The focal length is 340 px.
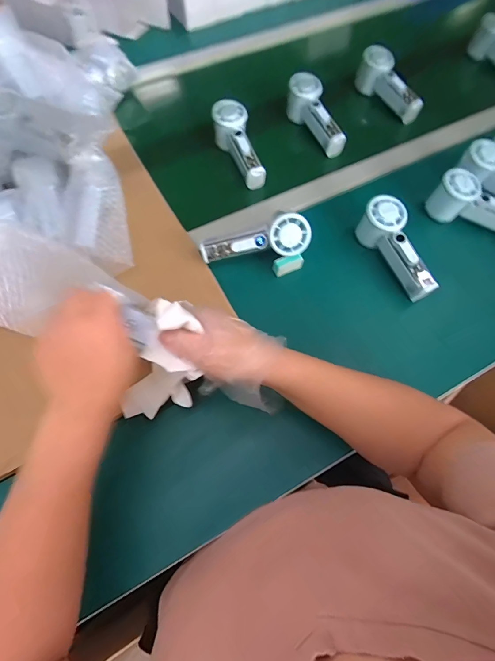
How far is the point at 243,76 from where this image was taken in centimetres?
94.8

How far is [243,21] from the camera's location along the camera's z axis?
35.37 inches

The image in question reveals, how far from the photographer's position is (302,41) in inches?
35.48

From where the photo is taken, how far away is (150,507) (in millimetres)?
372

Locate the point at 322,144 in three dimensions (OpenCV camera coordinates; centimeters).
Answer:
(13.4, -33.3, 60.7)

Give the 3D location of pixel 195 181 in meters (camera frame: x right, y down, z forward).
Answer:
(-0.086, -0.246, 0.560)

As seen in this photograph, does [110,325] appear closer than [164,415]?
Yes

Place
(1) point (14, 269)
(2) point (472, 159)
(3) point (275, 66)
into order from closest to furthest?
(1) point (14, 269)
(2) point (472, 159)
(3) point (275, 66)

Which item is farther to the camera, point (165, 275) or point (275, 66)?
point (275, 66)

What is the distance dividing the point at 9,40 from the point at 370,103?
2.117 ft

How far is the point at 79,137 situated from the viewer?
498 millimetres

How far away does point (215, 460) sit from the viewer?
401 mm

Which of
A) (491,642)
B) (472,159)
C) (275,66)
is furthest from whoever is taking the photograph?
(275,66)

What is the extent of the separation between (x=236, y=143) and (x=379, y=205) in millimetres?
260

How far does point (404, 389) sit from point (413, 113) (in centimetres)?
55.1

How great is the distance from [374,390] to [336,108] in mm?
729

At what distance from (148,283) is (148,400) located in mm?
158

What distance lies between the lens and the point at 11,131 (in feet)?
1.618

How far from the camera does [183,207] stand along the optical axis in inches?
22.19

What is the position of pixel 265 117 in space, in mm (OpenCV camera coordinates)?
(55, -637, 1018)

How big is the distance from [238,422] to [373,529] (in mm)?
194

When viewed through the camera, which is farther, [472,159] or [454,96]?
[454,96]

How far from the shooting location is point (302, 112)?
0.617m
